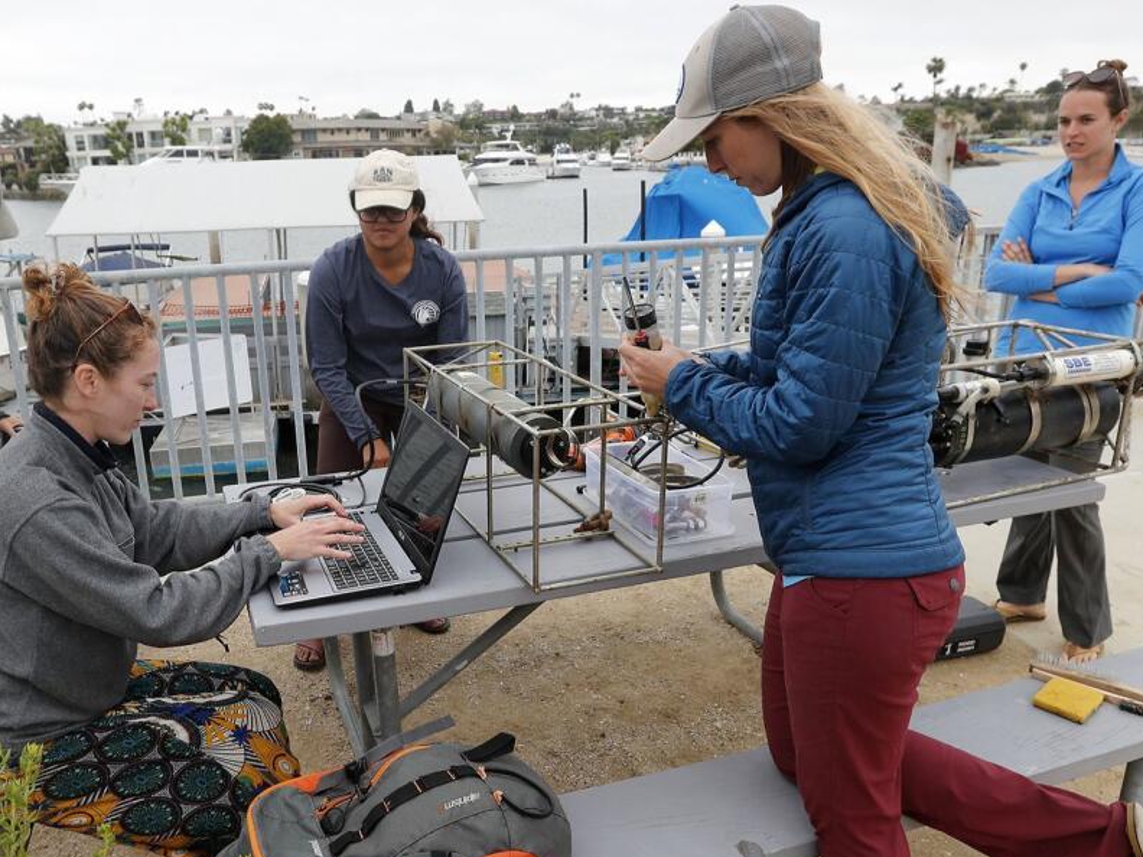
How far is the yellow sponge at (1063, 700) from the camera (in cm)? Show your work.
Edge pixels: (1039, 688), (1097, 710)
Real span ≈ 14.9 cm
Span in the image = √((1097 - 1039)² + (710 - 688)²) = 62 px
Focal length ≈ 970 px
Depth = focal length × real span / span in the image = 970 × 14.9 / 62 = 233.1 cm
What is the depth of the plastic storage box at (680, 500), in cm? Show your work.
Edge pixels: (585, 490), (733, 498)
Real span ≈ 35.7 cm
Span in the image = √((733 - 585)² + (498 - 490)²) = 148 px
Depth = focal length × real span / span in the image = 970 × 35.7 / 148 = 234.0 cm
